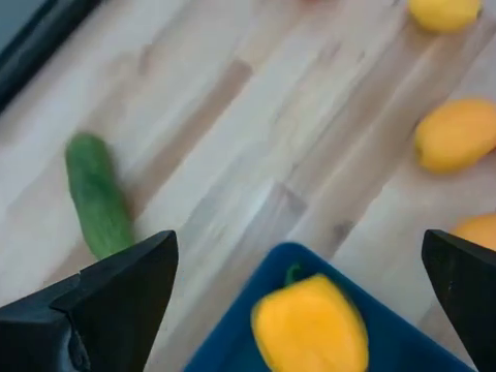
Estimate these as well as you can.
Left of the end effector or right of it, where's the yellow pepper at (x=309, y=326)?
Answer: right
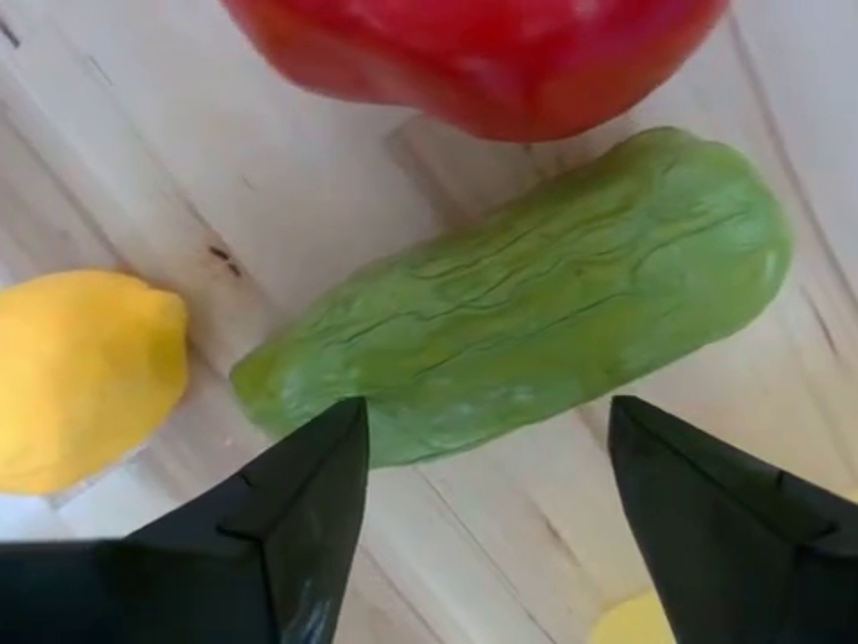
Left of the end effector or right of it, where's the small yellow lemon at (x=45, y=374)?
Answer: left
